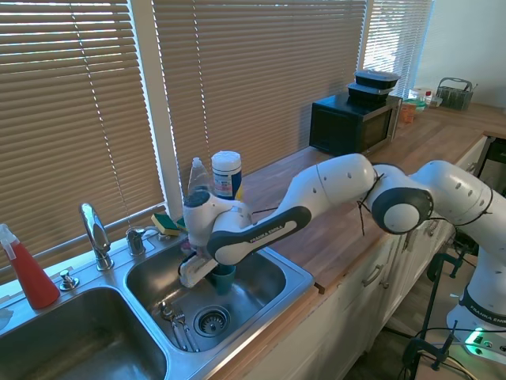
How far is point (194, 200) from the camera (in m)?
0.798
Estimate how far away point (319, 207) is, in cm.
72.1
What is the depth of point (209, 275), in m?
0.963
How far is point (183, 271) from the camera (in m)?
0.859
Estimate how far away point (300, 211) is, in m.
0.700
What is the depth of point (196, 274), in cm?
89.4
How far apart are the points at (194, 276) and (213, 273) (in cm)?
9.0
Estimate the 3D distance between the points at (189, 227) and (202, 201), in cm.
8.3
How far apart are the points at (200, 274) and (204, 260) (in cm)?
4.4
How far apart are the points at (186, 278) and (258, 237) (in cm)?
27.4
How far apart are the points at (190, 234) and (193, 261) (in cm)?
7.9
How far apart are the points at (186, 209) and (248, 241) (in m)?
0.183
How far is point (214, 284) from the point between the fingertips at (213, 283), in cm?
1.4
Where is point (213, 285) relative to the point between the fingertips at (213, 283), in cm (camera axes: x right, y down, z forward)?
0.4, 0.1, -1.4
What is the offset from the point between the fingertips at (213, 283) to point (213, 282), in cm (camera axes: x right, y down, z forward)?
0.5, -1.1, -2.1
